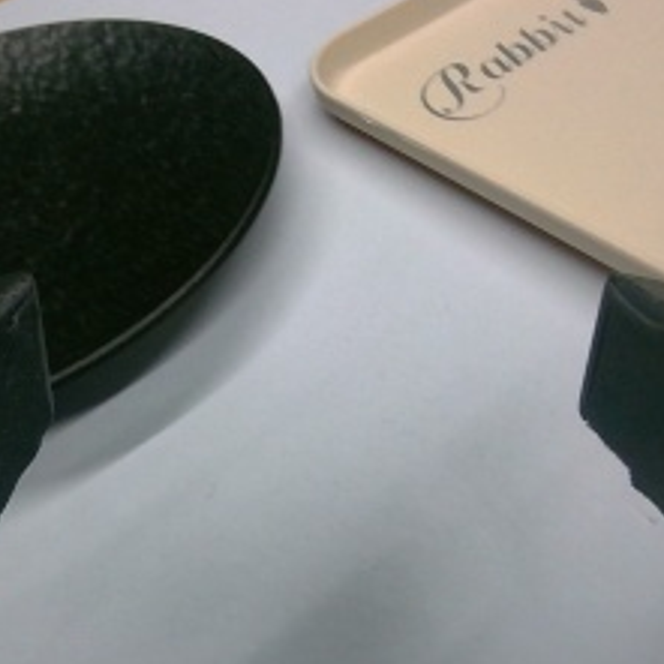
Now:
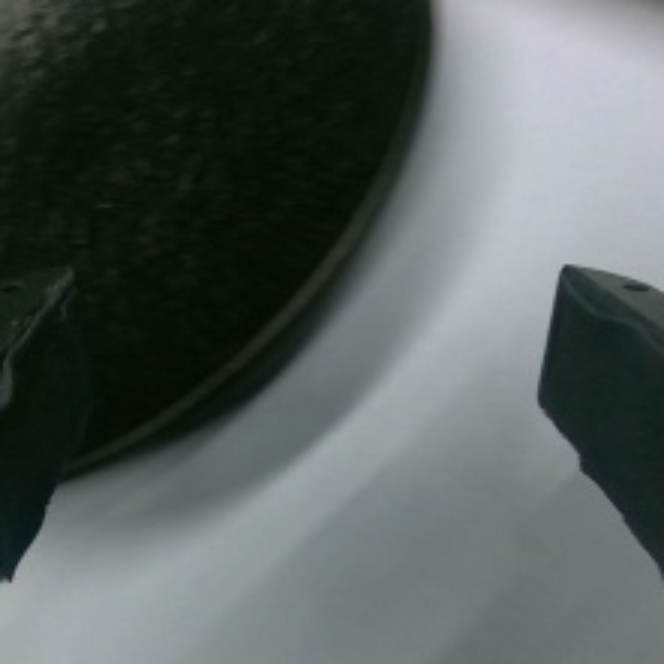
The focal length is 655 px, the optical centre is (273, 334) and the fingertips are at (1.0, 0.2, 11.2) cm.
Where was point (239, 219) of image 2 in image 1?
[108, 267]
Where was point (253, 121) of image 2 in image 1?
[134, 201]
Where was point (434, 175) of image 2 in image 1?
[263, 260]
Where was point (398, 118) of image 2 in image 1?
[244, 210]
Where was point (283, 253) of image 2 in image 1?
[140, 293]
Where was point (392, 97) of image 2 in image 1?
[240, 201]
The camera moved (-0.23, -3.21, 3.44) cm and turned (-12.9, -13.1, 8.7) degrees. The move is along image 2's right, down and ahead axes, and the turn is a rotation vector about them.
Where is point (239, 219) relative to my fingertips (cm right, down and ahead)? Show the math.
In image 1: (108, 267)
Lens distortion: small
With the camera's turn undone = (108, 267) rotated by (12.9, 13.1, -8.7) degrees = (238, 132)
Disparity in y = 132 - 219 = -87 px
Pixels from centre = 132 - 334 = -202 px
Depth = (focal length * move down - pixels from centre * move ahead) / disparity = (655 * (-3.21) - (-202) * 3.44) / (-87) = (-2102.55 - (-694.88)) / (-87) = -1407.67 / (-87) = 16.2 cm
Right of the camera = (x - centre x) * depth / focal length = (239 - 273) * 16.2 / 655 = -0.8 cm
Down from the camera = (y - centre y) * depth / focal length = (219 - 334) * 16.2 / 655 = -2.8 cm
From the fingertips = (right, down, depth) - fingertips = (-0.8, -2.8, 16.2) - (1.0, 0.2, 11.2) = (-1.8, -3.0, 5.0) cm
If I closed now, would that point be between the fingertips? no
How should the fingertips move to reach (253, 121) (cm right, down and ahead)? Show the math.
In image 1: (134, 201)
Lens distortion: small
With the camera's turn undone = (134, 201) rotated by (12.9, 13.1, -8.7) degrees = (251, 56)
Disparity in y = 56 - 121 = -65 px
Pixels from centre = 56 - 334 = -278 px
Depth = (focal length * move down - pixels from centre * move ahead) / disparity = (655 * (-3.21) - (-278) * 3.44) / (-65) = (-2102.55 - (-956.32)) / (-65) = -1146.23 / (-65) = 17.6 cm
Right of the camera = (x - centre x) * depth / focal length = (253 - 273) * 17.6 / 655 = -0.5 cm
Down from the camera = (y - centre y) * depth / focal length = (121 - 334) * 17.6 / 655 = -5.7 cm
From the fingertips = (right, down, depth) - fingertips = (-0.5, -5.7, 17.6) - (1.0, 0.2, 11.2) = (-1.5, -5.9, 6.4) cm
If I closed now, would that point be between the fingertips? no
